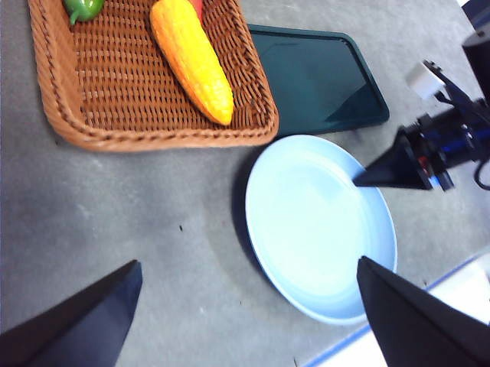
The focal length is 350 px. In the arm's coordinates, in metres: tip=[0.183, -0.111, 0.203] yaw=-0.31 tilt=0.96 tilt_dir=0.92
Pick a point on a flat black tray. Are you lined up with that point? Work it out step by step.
Flat black tray: pixel (315, 76)
Going straight down, the gripper lands at: (145, 332)
Offset right in the image ≈ 0.181 m
Offset up in the image ≈ 0.344 m
Image right, in the arm's axes = (cos(yaw), sin(yaw)) = (cos(-0.31), sin(-0.31)) = (0.952, -0.305)
Image up, in the arm's axes = (-sin(yaw), cos(yaw)) = (0.305, 0.952)
Move = offset right × image right + offset up × image up = 0.181 × (0.952, -0.305) + 0.344 × (0.305, 0.952) = (0.277, 0.272) m
Target = tip + move = (0.183, -0.111) + (0.277, 0.272) = (0.460, 0.161) m
Length of the move = √(0.277² + 0.272²) = 0.388 m
Lined up (within 0.02 m)? 0.388 ≥ 0.02, so no
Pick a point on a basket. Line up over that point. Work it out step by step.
Basket: pixel (72, 127)
Going straight down, the gripper lands at: (145, 332)
Offset right in the image ≈ -0.082 m
Offset up in the image ≈ 0.118 m
Image right, in the arm's axes = (cos(yaw), sin(yaw)) = (cos(-0.31), sin(-0.31)) = (0.952, -0.305)
Image up, in the arm's axes = (-sin(yaw), cos(yaw)) = (0.305, 0.952)
Move = offset right × image right + offset up × image up = -0.082 × (0.952, -0.305) + 0.118 × (0.305, 0.952) = (-0.042, 0.137) m
Target = tip + move = (0.183, -0.111) + (-0.042, 0.137) = (0.141, 0.026) m
Length of the move = √((-0.042)² + 0.137²) = 0.143 m
Lined up already (within 0.02 m)? 0.143 ≥ 0.02, so no
